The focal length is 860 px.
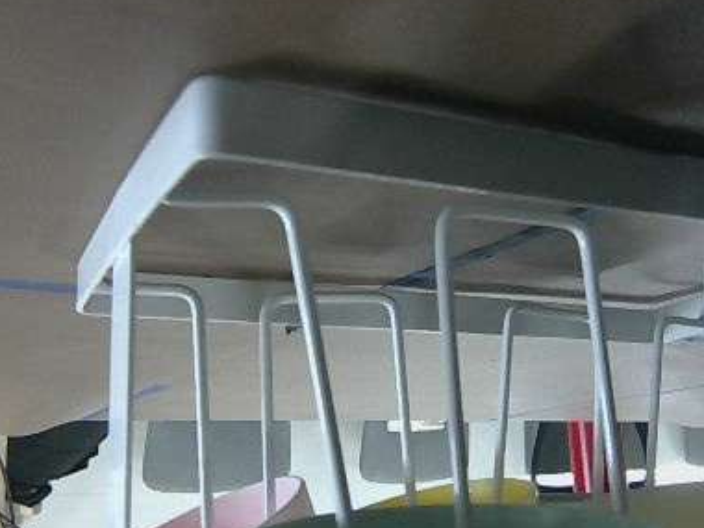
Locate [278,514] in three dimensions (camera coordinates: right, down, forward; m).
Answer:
(-0.019, 0.066, 0.227)

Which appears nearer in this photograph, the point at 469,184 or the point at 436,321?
the point at 469,184

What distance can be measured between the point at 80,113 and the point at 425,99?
2.47 inches

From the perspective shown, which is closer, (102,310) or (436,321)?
(102,310)

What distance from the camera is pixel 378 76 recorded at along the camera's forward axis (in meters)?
0.151

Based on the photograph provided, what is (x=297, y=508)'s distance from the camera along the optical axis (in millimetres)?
236

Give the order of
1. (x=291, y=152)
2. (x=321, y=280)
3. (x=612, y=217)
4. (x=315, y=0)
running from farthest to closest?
1. (x=321, y=280)
2. (x=612, y=217)
3. (x=291, y=152)
4. (x=315, y=0)

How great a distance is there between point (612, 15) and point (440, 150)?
0.132 feet

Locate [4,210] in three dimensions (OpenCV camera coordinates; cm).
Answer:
(-8.2, -1.3, 20.7)

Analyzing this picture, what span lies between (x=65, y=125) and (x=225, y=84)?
0.122 ft

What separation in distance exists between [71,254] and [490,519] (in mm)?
137

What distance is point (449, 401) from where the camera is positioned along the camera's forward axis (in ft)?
0.593

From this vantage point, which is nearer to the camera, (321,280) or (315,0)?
(315,0)

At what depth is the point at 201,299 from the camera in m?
0.244

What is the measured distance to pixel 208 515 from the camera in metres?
0.233

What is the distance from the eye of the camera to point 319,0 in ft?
0.419

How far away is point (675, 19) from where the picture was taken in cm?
13.6

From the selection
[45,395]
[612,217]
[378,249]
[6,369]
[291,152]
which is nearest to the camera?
[291,152]

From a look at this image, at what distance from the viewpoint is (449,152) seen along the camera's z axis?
16.3cm

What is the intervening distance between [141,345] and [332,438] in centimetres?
23.0

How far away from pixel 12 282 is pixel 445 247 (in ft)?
0.495

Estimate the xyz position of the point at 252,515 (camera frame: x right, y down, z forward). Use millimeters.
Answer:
(-32, 81, 275)

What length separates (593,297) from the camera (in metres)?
0.204
